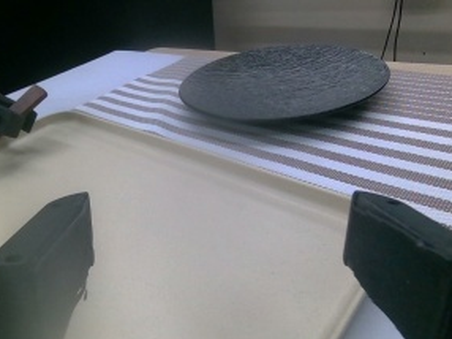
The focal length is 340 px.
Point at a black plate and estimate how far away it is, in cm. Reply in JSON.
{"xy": [277, 83], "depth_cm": 38.1}
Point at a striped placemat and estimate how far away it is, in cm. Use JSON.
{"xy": [424, 146], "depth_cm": 25.3}
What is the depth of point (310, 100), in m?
0.329
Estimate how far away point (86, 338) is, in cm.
16.7
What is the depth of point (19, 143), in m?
0.377
